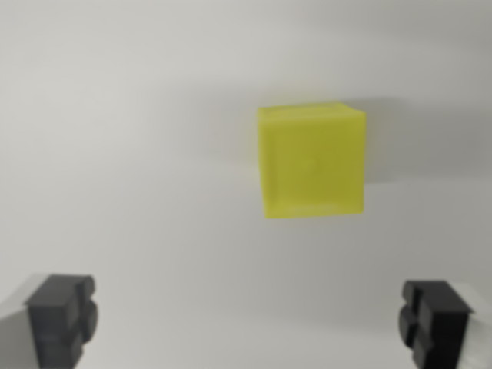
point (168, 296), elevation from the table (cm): 0.0
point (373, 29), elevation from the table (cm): 0.0
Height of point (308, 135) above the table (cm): 5.0
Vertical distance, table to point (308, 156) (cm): 5.0
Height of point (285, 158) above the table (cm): 5.0
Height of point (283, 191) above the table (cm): 5.1
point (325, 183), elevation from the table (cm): 5.0
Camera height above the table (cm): 25.1
